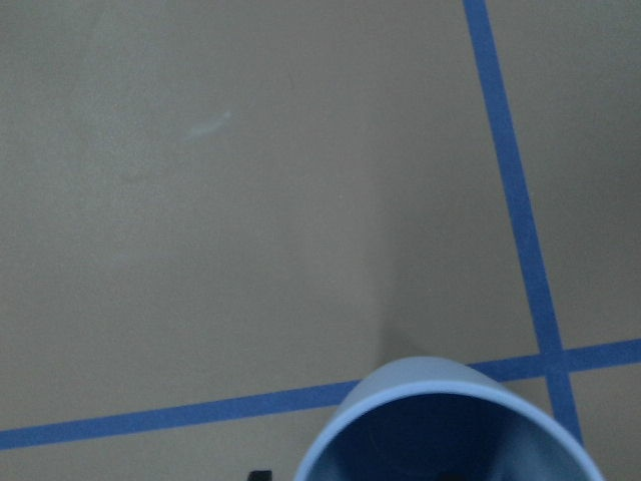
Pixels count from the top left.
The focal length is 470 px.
closer one (pixel <563, 111>, pixel <164, 43>):
Pixel <563, 111>.
pixel <9, 156> depth value:
0.26 meters.
camera depth of pixel <168, 411>:
0.24 meters.
